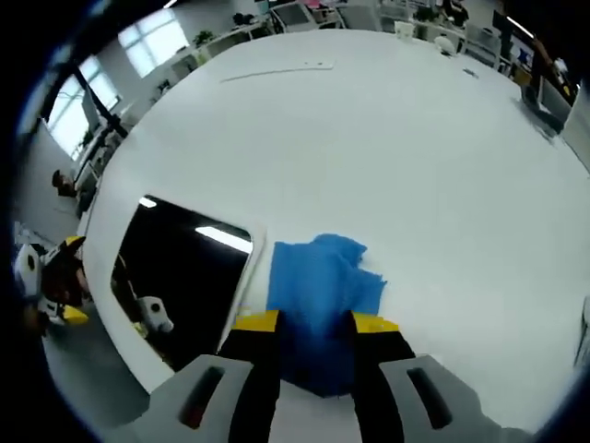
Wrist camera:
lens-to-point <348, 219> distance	15.9 centimeters.
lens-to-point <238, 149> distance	22.3 centimeters.
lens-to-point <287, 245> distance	12.6 centimeters.
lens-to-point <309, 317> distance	10.0 centimeters.
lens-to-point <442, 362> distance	9.5 centimeters.
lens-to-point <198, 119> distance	29.8 centimeters.
